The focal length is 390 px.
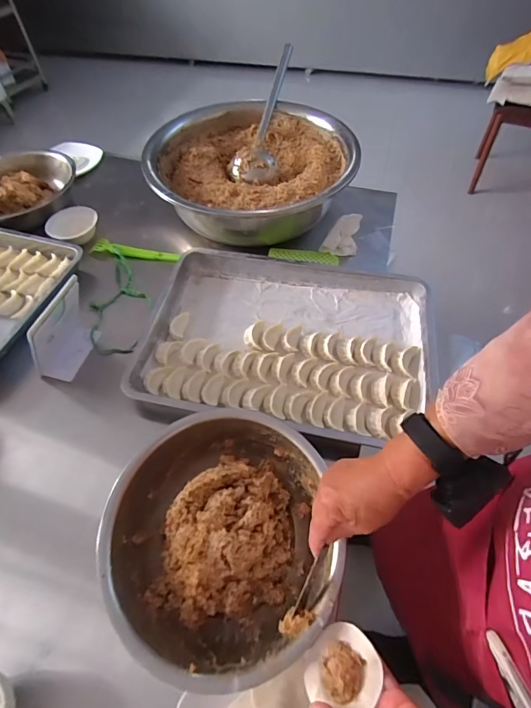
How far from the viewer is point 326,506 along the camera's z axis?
0.406 m

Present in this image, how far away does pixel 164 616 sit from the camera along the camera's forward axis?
483 mm

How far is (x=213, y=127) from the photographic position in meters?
0.909

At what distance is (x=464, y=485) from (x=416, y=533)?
0.884ft

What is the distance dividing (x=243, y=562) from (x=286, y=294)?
0.481 metres

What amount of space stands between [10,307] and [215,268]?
41.6 cm

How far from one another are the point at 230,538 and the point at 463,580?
260 millimetres

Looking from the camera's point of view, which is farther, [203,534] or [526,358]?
[203,534]

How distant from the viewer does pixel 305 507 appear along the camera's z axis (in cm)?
54.4

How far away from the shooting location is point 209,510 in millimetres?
494

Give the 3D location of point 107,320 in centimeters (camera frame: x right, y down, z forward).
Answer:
(-31.6, -7.3, 76.1)

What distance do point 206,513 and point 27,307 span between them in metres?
0.557

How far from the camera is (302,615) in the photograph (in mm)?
437

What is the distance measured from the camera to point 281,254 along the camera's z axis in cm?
80.6

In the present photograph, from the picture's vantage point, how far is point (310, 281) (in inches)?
30.82

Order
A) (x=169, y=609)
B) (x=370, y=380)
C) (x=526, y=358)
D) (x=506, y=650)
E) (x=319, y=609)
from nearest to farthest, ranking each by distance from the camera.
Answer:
1. (x=526, y=358)
2. (x=506, y=650)
3. (x=319, y=609)
4. (x=169, y=609)
5. (x=370, y=380)

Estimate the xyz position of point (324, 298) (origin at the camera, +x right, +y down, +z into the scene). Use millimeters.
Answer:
(119, -120, 782)

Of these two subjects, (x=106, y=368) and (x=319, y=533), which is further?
(x=106, y=368)

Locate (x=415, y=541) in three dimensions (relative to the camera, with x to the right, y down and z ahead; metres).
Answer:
(0.219, 0.267, 0.607)

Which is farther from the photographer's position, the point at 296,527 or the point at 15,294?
the point at 15,294

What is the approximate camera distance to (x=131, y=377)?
641mm

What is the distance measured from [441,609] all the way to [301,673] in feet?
0.632

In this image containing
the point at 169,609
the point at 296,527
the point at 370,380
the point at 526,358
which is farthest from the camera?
the point at 370,380
